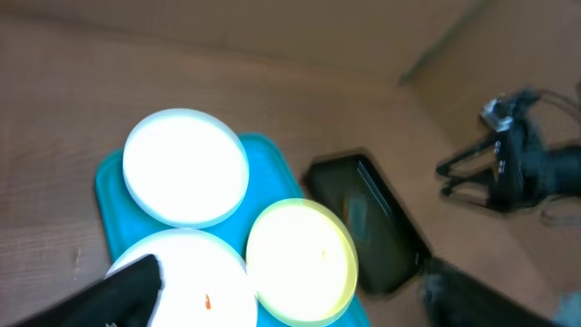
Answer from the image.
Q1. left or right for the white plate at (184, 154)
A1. left

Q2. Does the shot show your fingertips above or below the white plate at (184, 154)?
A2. below

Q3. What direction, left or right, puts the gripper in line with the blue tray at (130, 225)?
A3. left

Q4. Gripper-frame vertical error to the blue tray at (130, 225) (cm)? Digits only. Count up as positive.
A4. -16.9

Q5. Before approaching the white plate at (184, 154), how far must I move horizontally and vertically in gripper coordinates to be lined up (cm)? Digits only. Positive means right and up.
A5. (-16.8, -11.9)

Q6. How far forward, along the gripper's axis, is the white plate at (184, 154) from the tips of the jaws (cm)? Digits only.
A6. 35.3

